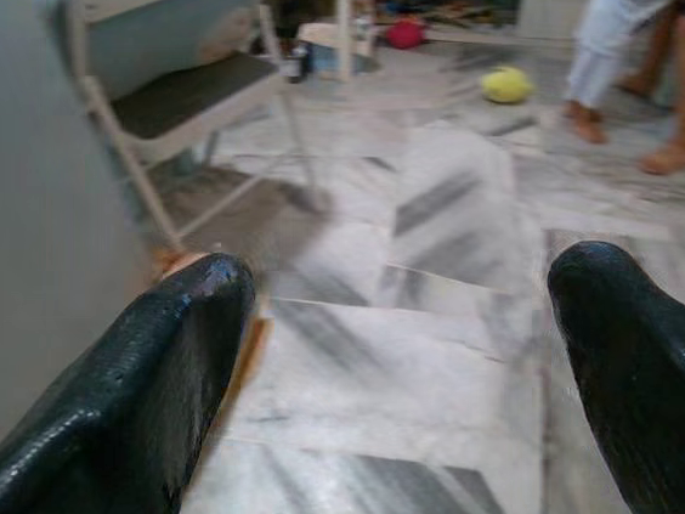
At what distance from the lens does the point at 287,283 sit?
109.8 cm

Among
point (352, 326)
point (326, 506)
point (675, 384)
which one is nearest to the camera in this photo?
point (675, 384)

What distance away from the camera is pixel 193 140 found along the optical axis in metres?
0.869

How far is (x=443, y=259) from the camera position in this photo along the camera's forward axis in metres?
1.142

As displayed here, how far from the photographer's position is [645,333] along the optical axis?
0.070 metres

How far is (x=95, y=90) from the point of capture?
765 mm

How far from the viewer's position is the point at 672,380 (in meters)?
0.065

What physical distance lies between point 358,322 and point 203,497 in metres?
0.418

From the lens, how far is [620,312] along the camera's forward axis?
3.02 inches

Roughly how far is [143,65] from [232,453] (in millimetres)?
679

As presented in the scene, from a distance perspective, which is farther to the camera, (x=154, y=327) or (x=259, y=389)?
(x=259, y=389)

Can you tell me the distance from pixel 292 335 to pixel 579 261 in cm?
93.0

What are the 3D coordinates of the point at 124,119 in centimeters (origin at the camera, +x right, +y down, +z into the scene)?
(-37.1, -23.4, 84.6)

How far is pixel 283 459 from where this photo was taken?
824 mm

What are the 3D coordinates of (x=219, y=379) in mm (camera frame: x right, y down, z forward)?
(-22, 22, 91)

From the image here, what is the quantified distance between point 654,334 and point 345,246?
1.113 metres

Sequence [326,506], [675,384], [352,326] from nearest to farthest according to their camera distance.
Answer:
1. [675,384]
2. [326,506]
3. [352,326]

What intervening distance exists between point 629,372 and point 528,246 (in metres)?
1.164

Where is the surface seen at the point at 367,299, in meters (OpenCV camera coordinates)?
(0.054, 0.090, 1.059)

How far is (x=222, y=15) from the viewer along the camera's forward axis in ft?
2.986

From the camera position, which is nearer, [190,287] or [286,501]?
[190,287]

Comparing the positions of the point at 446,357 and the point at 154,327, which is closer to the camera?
the point at 154,327
